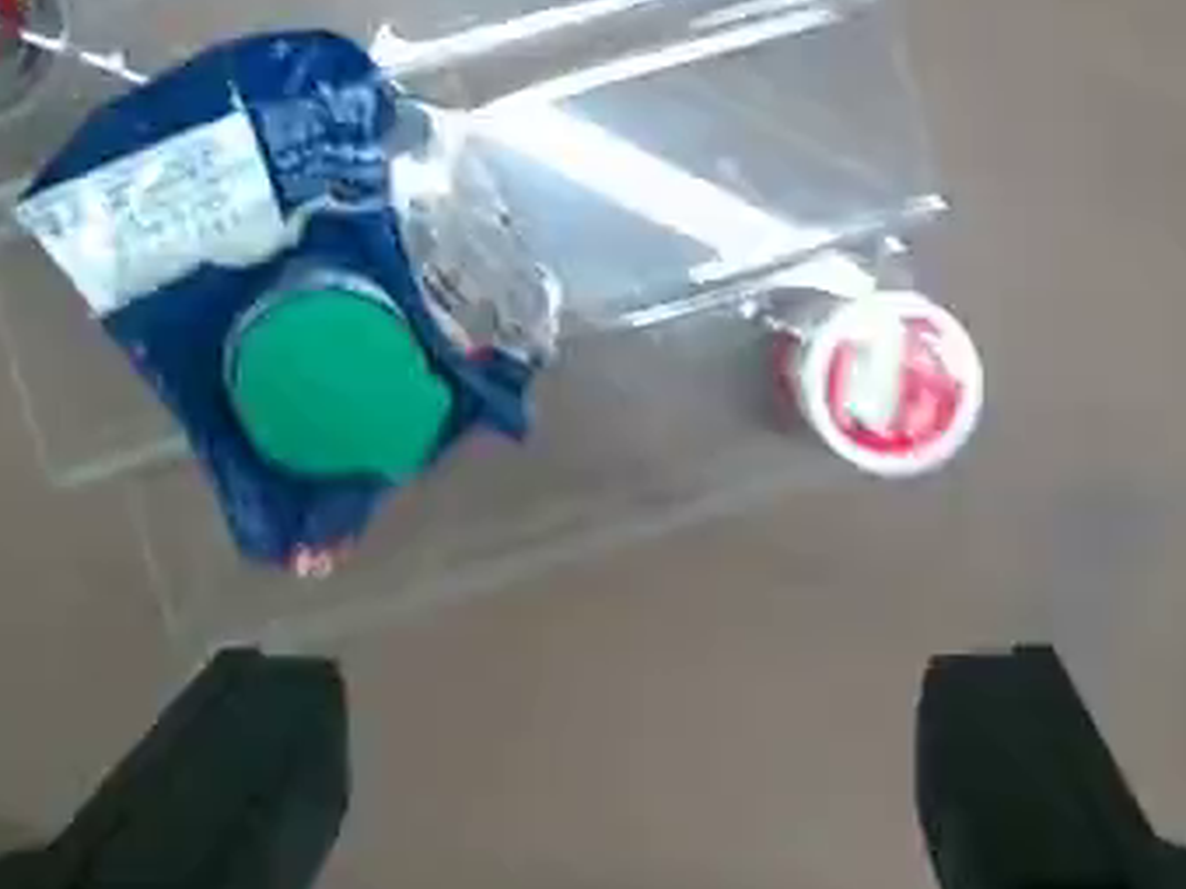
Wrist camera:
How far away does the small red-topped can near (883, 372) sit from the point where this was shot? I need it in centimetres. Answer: 41.5 cm or so.
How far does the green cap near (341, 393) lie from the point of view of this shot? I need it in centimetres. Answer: Depth: 22.4 cm.
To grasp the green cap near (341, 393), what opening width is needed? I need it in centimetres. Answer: Probably around 3.6 cm.
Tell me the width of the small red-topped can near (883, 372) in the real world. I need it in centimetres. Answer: It's about 5.8 cm across.
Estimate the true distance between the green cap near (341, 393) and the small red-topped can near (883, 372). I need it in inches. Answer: Somewhere around 8.7 in.
